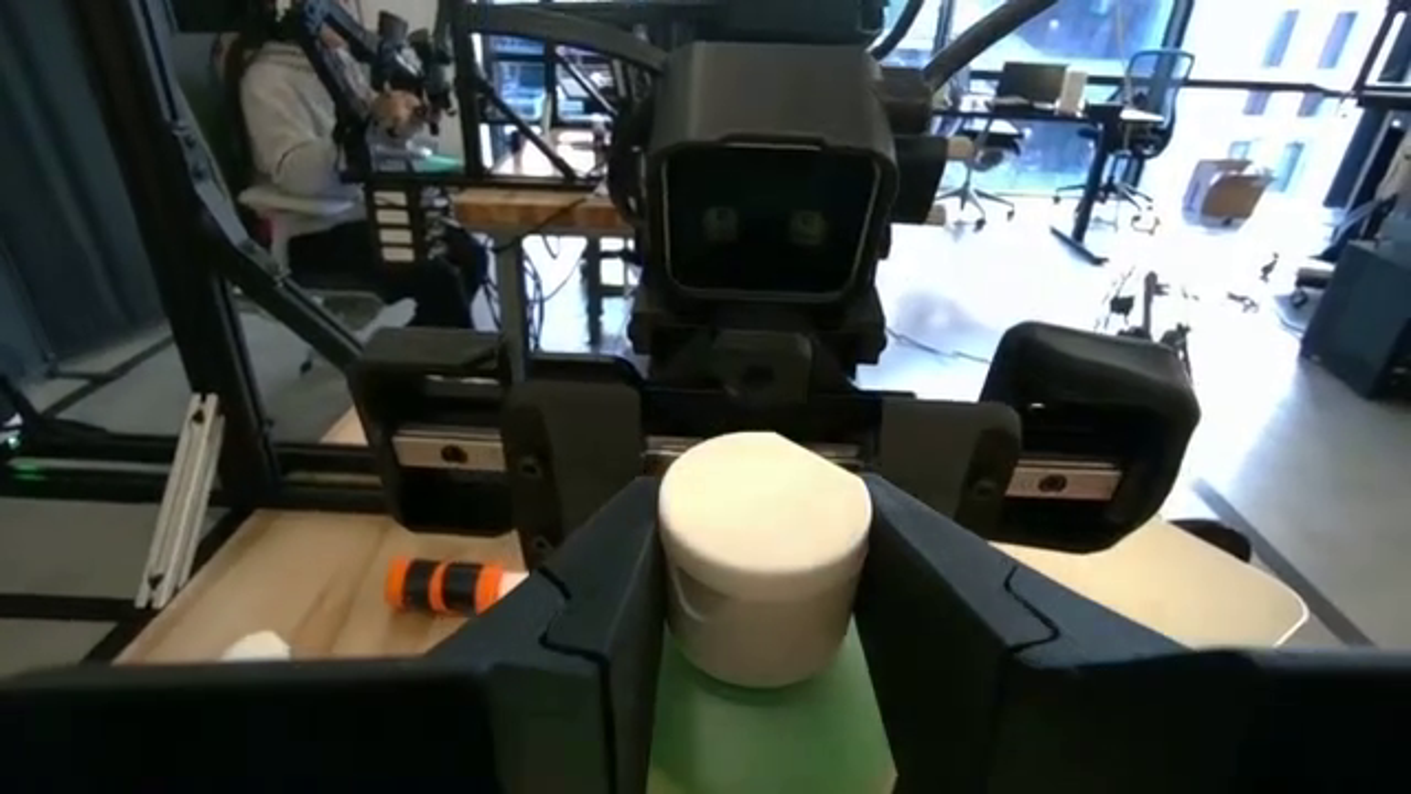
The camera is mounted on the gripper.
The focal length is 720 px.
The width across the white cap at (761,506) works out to 2.7 cm.
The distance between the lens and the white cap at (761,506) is 8.9 cm.
